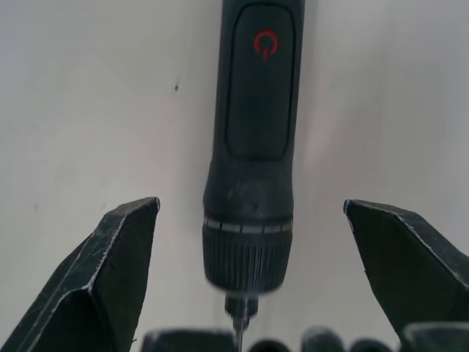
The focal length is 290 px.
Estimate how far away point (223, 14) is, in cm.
11.0
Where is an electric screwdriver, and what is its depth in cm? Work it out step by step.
Location: (248, 196)
Opposite edges: (209, 171), (290, 175)
Apparent size = √((290 − 209)² + (175 − 171)²) = 81 px
True size ≈ 3.1 cm
Depth = focal length × true size / apparent size = 290 × 3.1 / 81 = 11.1 cm
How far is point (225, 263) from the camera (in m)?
0.103
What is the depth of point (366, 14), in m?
0.119
